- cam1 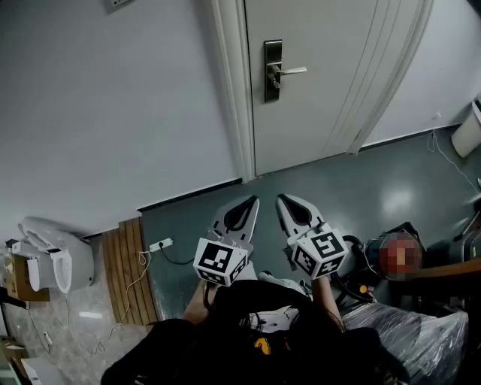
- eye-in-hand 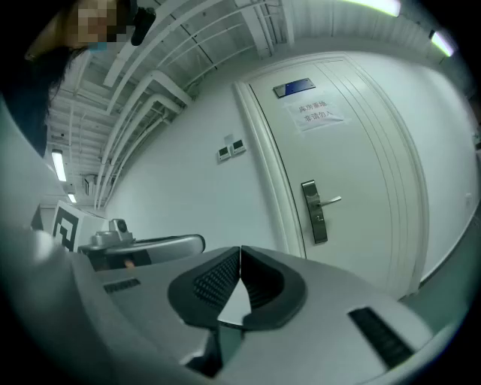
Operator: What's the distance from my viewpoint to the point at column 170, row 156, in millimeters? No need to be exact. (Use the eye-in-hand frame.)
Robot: 1008 millimeters.
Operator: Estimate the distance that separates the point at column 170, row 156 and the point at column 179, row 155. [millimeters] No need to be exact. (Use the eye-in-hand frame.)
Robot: 155 millimeters.
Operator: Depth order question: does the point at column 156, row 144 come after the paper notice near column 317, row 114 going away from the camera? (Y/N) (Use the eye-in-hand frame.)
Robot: Y.
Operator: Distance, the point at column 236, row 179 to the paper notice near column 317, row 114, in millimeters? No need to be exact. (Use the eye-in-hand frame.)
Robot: 644 millimeters.
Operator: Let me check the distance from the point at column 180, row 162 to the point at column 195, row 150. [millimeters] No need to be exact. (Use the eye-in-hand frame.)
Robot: 207 millimeters.
